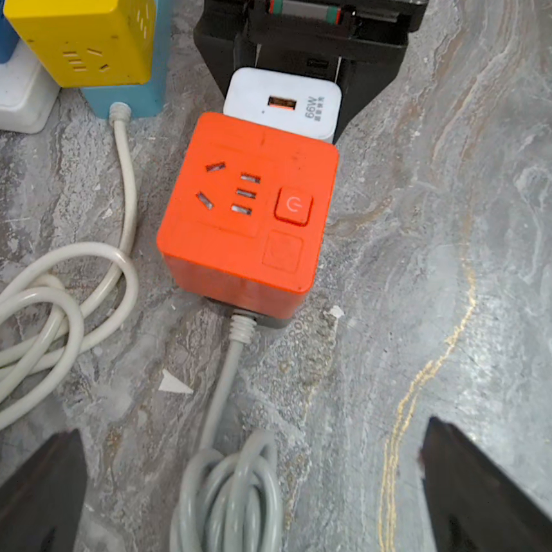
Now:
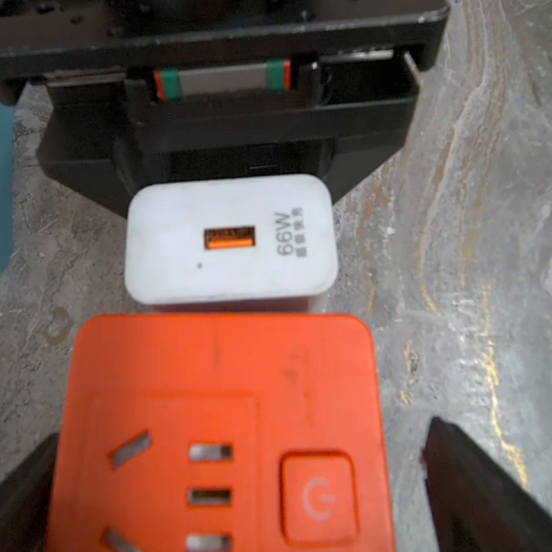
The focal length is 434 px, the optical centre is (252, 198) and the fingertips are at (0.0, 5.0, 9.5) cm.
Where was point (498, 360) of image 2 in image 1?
[472, 220]
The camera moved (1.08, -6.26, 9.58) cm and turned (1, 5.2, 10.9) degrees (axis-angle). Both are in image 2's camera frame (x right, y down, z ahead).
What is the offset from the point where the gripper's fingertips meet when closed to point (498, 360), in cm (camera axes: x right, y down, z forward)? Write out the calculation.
Match in image 1: (472, 220)
Lens distortion: small
Without the rotation = (472, 220) rotated by (-1, -5.2, -10.9) degrees = (426, 190)
Parallax in y = 190 − 360 = -170 px
Pixels from centre = 190 − 198 = -8 px
Depth = (focal length × move down − pixels from centre × move ahead) / parallax = (434 × (-6.26) − (-8) × 9.58) / (-170) = (-2716.84 − (-76.64)) / (-170) = -2640.2 / (-170) = 15.5 cm
Right of the camera ≈ 8.8 cm
Down from the camera ≈ 5.4 cm
From the fingertips = (right, down, depth) − fingertips = (8.8, 5.4, 15.5) − (0.0, 5.0, 9.5) = (8.8, 0.4, 6.0) cm
If I closed now, would that point be between the fingertips? no
